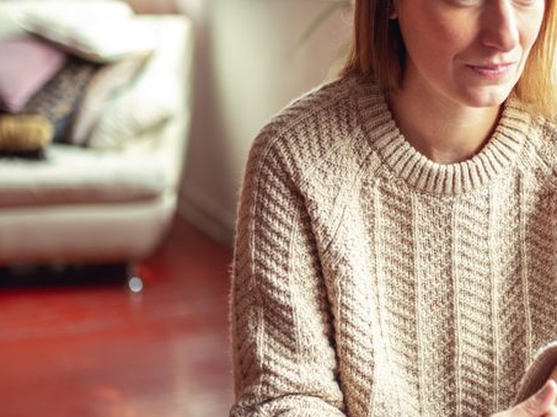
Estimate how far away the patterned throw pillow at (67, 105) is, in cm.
463.3
